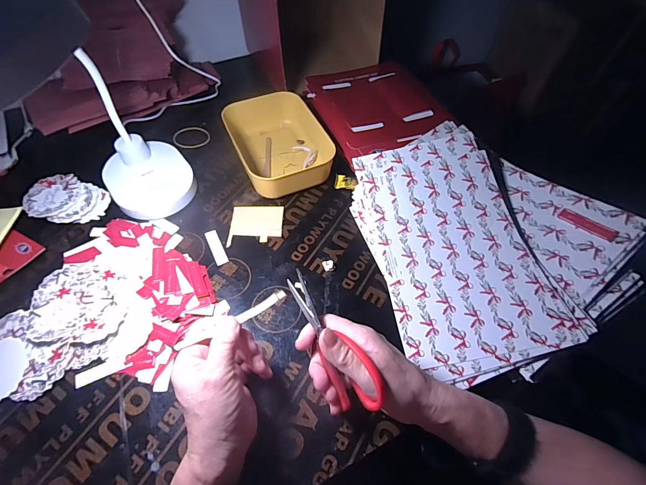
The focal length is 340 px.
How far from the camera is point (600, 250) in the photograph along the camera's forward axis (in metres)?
0.397

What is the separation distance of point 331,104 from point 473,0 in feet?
2.538

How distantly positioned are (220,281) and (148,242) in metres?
0.122

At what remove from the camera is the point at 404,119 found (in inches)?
22.99

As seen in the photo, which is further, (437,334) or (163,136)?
(163,136)

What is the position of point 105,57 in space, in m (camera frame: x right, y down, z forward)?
(-0.376, -0.319, 0.587)

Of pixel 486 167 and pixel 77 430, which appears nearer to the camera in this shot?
pixel 77 430

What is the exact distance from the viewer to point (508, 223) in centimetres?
43.9

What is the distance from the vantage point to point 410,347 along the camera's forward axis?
400 millimetres

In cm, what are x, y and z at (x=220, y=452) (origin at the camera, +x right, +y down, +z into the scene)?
(-8.3, 16.9, 27.4)

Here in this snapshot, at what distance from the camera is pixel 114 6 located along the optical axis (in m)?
0.561

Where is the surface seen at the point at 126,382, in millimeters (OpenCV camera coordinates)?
(-220, 156, 380)

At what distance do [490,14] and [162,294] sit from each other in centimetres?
120.8

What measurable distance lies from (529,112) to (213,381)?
1.235 metres

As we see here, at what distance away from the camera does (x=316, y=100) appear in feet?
2.035

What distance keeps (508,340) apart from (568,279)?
0.348 feet

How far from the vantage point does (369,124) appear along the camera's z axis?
1.880 ft

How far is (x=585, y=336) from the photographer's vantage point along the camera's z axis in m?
0.361

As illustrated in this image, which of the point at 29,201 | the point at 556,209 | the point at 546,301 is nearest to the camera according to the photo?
the point at 546,301

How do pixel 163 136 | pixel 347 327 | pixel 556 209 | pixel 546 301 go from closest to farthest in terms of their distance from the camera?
pixel 347 327 → pixel 546 301 → pixel 556 209 → pixel 163 136

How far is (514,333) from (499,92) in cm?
104.6

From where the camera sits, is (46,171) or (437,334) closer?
(437,334)

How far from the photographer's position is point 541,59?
1.009 metres
